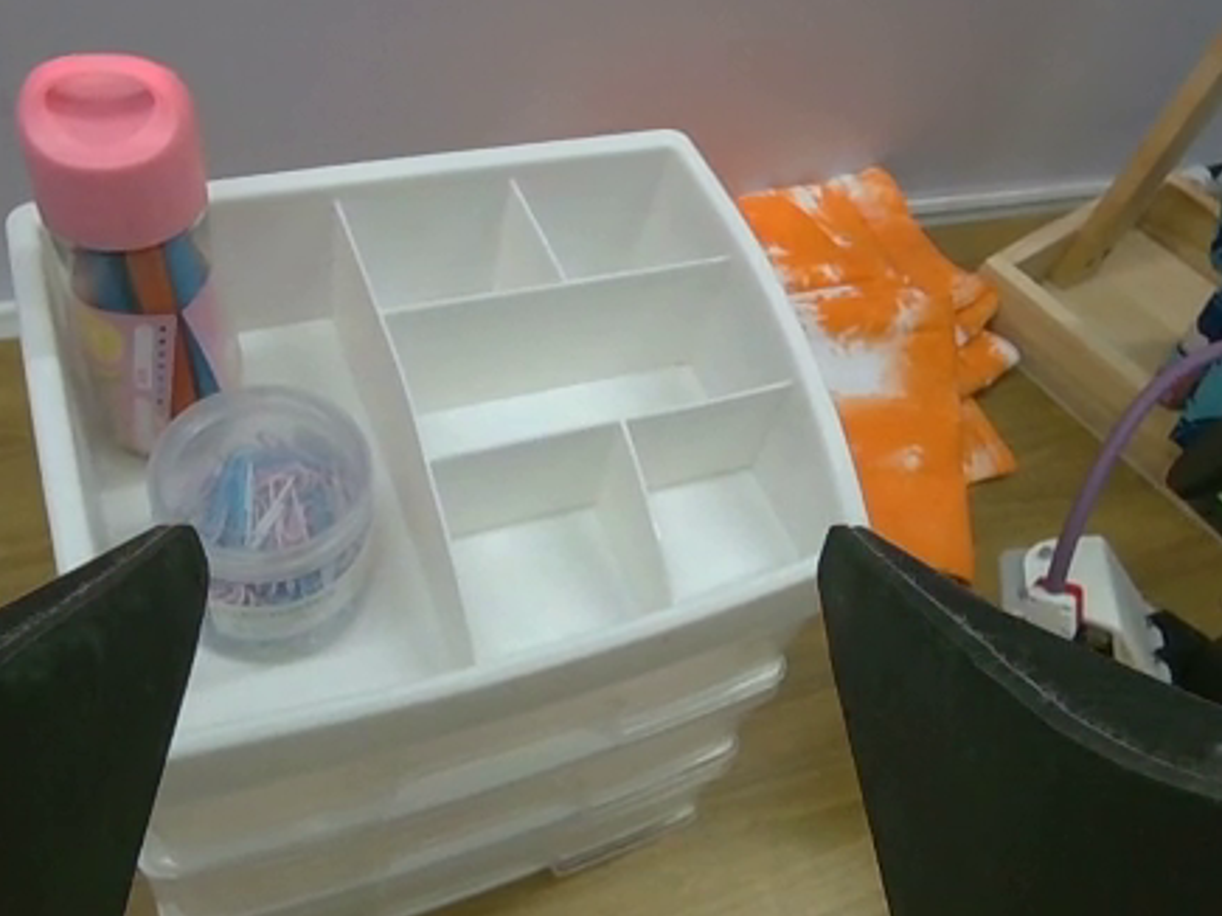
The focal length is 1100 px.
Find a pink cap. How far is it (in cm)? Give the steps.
Position in the image: (108, 125)
Edge pixels: (94, 53), (131, 249)
Size in the image = sqrt((131 - 94)**2 + (249 - 53)**2) = 199 px
True size ~ 4.7 cm
Distance from the camera = focal length * true size / size in the image = 1100 * 4.7 / 199 = 26.0 cm
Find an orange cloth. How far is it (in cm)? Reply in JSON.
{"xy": [894, 316], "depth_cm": 68.0}
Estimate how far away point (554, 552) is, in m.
0.354
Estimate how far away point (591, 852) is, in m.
0.489
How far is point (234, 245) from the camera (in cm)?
36.0
